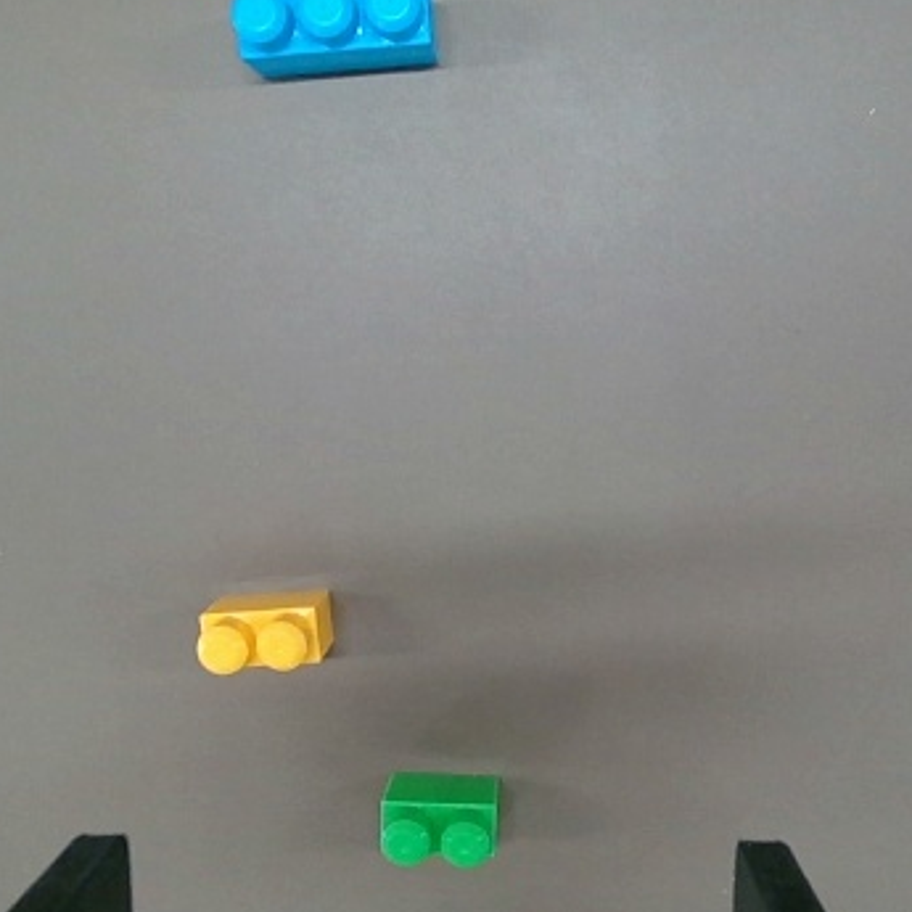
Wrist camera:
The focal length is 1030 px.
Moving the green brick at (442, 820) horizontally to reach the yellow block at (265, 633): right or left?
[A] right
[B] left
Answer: B
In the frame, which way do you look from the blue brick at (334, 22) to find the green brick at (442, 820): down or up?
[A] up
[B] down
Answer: B
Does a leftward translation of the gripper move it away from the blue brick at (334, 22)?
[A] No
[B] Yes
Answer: A
